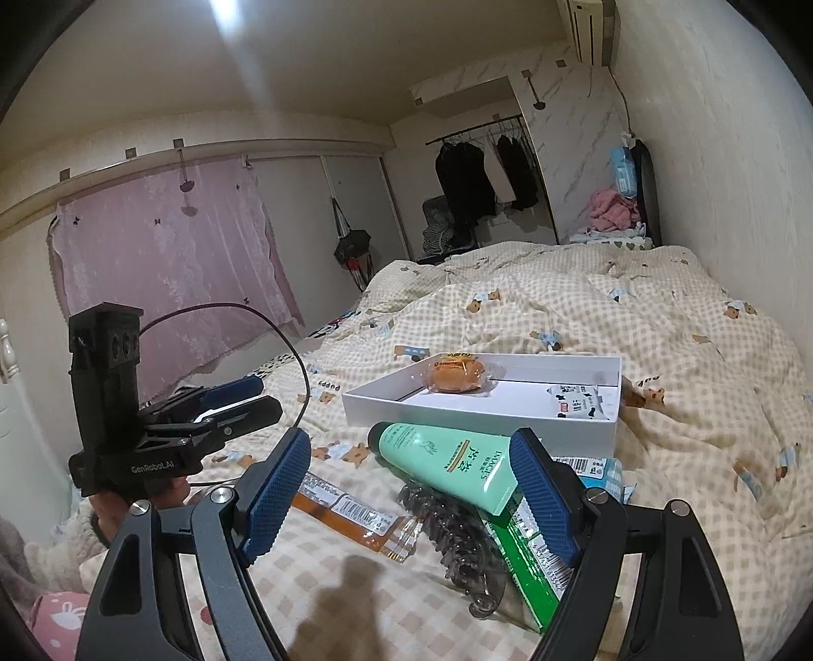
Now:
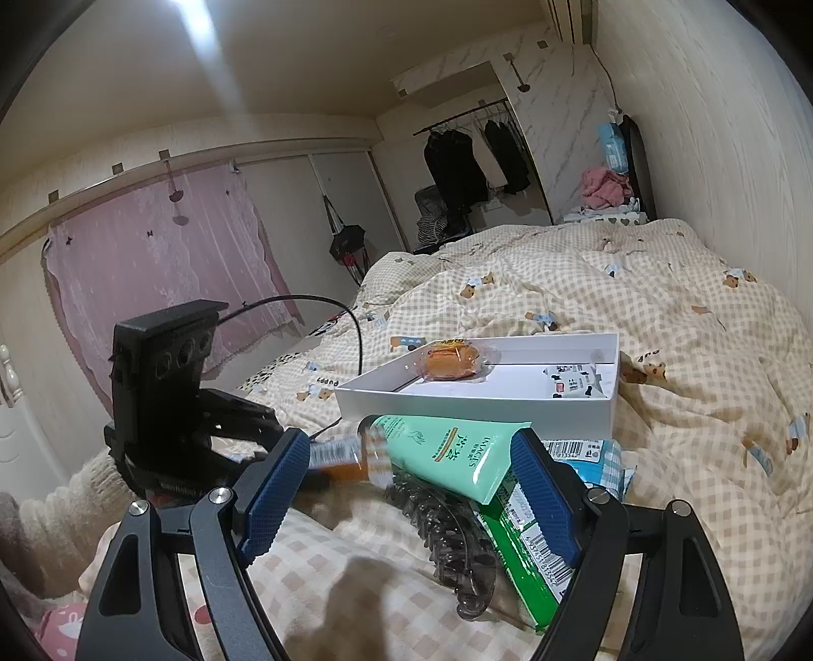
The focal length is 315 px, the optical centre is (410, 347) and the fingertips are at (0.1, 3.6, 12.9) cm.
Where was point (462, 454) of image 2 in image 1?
[474, 466]
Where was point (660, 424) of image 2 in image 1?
[656, 447]
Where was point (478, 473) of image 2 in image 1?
[488, 484]
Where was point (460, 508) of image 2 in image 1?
[470, 518]
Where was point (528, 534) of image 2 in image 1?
[535, 542]
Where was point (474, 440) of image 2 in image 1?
[486, 453]
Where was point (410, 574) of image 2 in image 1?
[421, 577]
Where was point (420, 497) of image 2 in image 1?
[433, 505]
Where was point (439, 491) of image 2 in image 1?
[452, 501]
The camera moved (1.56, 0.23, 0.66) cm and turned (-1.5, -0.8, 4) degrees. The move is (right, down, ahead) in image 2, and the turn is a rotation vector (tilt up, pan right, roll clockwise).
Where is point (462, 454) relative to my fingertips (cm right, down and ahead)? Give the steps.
Same point in image 1: (474, 466)
Lens distortion: too large to triangulate
Depth ~ 17.4 cm
Right of the camera ~ 3.0 cm
Down from the camera ~ 6.2 cm
From the fingertips = (right, down, depth) - fingertips = (3.0, 6.2, 17.4) - (0.1, 3.6, 12.9) = (2.9, 2.6, 4.5) cm
Between the fingers? no
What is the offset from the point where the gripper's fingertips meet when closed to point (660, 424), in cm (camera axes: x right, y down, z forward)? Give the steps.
Same point in image 1: (656, 447)
Lens distortion: too large to triangulate
Depth ~ 22.5 cm
Right of the camera ~ 24.2 cm
Down from the camera ~ 7.4 cm
From the fingertips = (right, down, depth) - fingertips = (24.2, 7.4, 22.5) - (0.1, 3.6, 12.9) = (24.1, 3.8, 9.6) cm
Between the fingers? no
